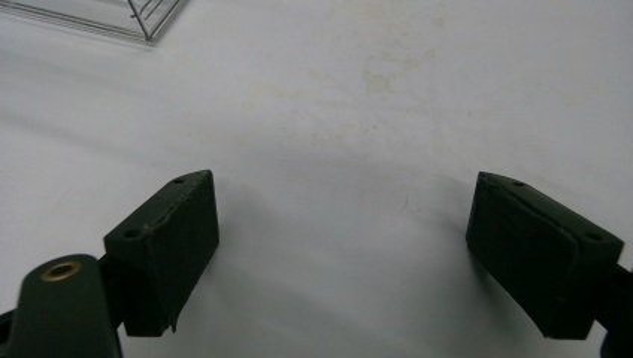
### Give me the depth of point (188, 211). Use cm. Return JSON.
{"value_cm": 7.5}

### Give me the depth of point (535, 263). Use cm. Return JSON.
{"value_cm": 6.9}

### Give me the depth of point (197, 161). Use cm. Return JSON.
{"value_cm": 11.8}

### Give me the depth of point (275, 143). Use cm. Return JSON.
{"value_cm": 12.3}

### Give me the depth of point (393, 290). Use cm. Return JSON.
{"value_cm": 9.9}

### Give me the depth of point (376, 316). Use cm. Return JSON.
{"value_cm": 9.6}

